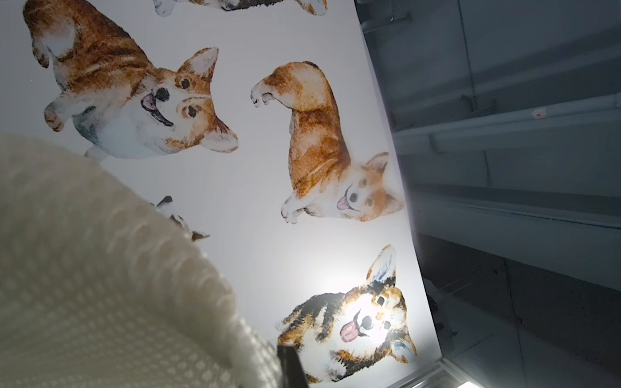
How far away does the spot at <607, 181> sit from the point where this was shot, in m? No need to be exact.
2.02 metres
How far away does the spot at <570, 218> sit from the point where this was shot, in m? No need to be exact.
1.89 metres
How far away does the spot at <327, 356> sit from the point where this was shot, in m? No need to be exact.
0.72 metres
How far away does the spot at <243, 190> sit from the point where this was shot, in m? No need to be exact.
0.65 metres
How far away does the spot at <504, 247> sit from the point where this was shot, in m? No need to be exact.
2.24 metres
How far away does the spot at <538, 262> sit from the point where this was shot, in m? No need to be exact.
2.04 metres
